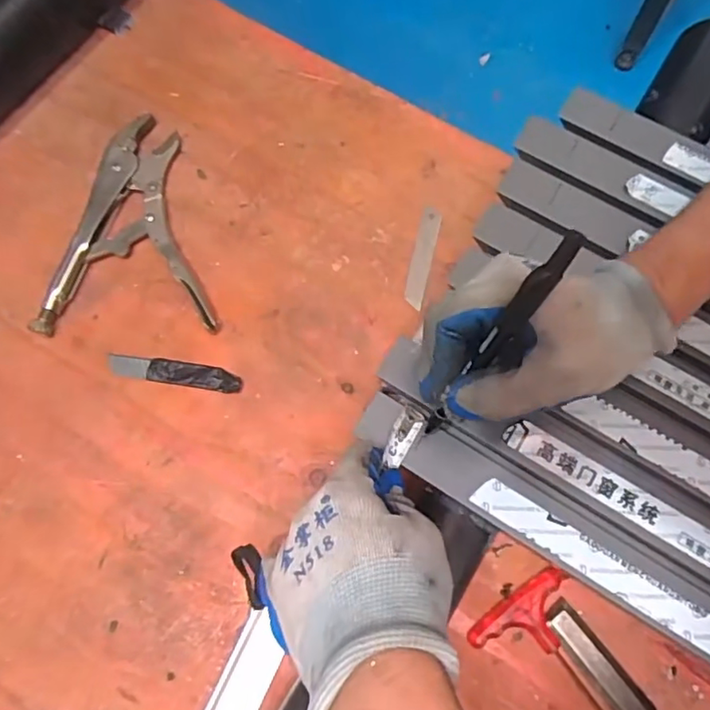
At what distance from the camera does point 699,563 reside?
35.3 centimetres

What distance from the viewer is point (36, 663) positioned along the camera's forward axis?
423mm

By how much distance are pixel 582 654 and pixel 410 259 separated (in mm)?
330

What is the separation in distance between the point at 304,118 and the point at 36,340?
1.031ft

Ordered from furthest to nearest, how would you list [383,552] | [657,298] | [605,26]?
[605,26], [657,298], [383,552]

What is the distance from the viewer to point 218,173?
0.538 m

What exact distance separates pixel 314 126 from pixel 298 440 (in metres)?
0.300

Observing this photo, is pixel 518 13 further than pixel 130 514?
Yes

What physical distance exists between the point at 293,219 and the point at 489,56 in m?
1.192

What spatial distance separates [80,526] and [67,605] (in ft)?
0.184

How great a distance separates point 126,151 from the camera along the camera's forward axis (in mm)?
528

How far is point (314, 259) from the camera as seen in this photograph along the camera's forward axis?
51.6 cm

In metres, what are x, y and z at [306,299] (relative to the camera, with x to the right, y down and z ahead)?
(-0.041, -0.047, 0.502)

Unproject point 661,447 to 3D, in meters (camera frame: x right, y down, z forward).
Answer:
(0.194, 0.059, 0.373)

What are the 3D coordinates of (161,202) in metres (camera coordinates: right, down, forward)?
(-0.170, -0.134, 0.516)

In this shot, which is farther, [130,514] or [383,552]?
[130,514]

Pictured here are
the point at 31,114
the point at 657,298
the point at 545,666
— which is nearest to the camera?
the point at 657,298

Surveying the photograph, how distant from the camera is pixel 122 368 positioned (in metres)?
0.481

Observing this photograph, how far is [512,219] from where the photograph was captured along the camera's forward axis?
1.399 feet

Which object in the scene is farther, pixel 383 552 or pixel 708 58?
pixel 708 58

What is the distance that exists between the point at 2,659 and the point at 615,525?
434mm

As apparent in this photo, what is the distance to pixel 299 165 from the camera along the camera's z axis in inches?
21.46

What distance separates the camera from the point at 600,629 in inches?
16.57
